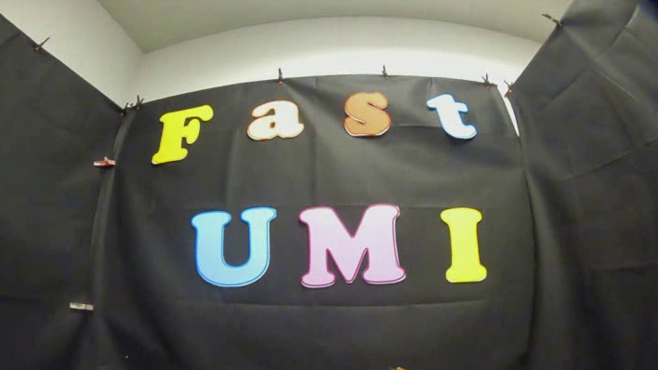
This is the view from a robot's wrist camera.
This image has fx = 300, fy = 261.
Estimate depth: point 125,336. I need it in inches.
35.5 in
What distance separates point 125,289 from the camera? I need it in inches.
40.4 in
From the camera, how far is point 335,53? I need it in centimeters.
195.0 cm
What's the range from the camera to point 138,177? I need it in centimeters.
135.8 cm
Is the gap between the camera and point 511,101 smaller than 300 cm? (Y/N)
Y
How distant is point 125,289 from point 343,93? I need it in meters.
1.560 m
